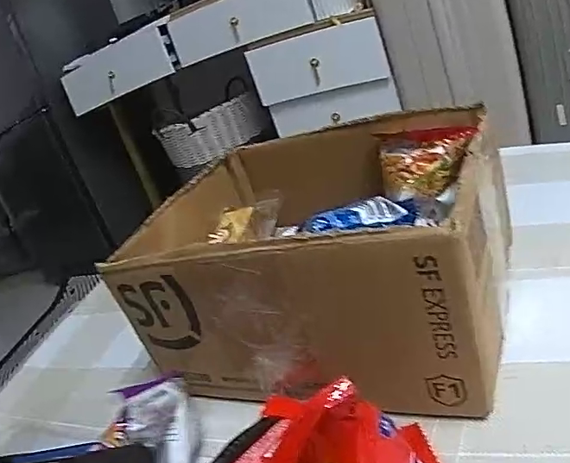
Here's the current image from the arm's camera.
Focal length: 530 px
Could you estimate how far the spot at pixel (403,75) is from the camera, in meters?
Roughly 1.289 m
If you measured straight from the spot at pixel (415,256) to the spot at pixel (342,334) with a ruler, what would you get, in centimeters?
Roughly 5.7 cm
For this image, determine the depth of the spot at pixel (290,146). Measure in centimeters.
Roughly 37.8 cm
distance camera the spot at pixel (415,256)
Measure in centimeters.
Roughly 19.3 cm
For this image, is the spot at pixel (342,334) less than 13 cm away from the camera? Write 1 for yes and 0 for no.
0
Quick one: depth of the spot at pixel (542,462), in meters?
Roughly 0.184 m
